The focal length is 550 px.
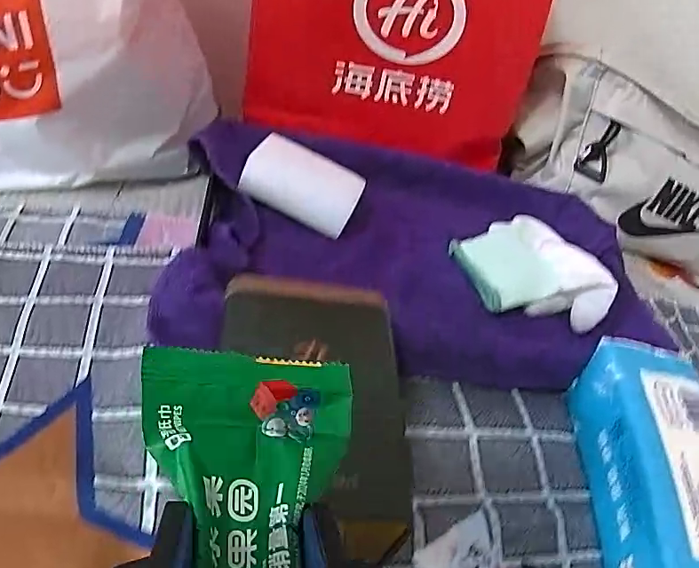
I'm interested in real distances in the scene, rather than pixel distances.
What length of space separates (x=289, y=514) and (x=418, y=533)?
0.153 metres

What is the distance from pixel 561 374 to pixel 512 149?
0.859 feet

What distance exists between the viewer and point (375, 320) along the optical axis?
25.3 centimetres

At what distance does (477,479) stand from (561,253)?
0.190 meters

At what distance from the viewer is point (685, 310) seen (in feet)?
1.567

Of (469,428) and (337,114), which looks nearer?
(469,428)

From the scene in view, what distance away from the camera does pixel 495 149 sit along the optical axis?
0.466 m

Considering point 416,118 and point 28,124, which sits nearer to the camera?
point 28,124

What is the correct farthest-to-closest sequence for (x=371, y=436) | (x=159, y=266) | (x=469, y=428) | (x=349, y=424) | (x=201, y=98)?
(x=201, y=98), (x=159, y=266), (x=469, y=428), (x=371, y=436), (x=349, y=424)

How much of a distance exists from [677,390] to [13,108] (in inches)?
17.48

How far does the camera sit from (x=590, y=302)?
0.370 meters

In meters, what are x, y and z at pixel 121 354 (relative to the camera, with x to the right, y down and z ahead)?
(-0.121, 0.036, 0.271)

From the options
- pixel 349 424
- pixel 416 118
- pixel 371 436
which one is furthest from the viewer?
pixel 416 118

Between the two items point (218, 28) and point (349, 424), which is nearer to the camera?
point (349, 424)

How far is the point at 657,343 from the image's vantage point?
357mm

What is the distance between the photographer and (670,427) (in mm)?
261

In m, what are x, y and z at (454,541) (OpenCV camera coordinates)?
(0.050, 0.110, 0.219)

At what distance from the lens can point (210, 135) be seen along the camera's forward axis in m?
0.378

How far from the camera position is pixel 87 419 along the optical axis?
238 millimetres

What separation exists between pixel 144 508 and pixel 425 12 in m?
0.378

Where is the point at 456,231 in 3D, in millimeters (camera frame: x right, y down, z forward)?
(86, -44, 434)

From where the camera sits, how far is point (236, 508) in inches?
4.36

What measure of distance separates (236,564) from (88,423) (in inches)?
6.72
